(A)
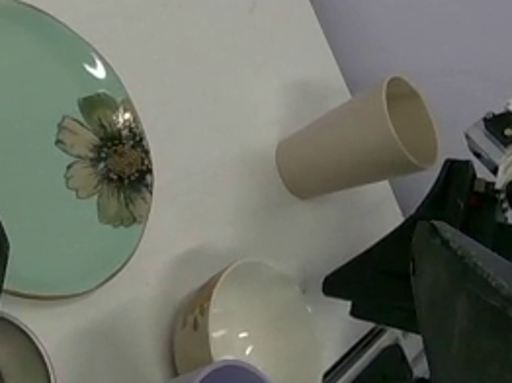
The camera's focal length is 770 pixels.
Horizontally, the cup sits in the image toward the right.
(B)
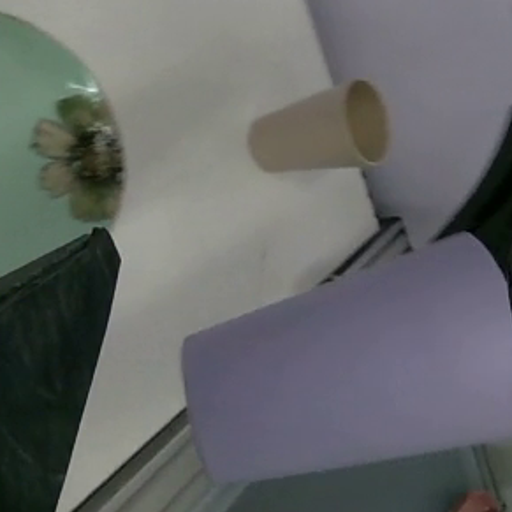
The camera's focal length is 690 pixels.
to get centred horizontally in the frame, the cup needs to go left.
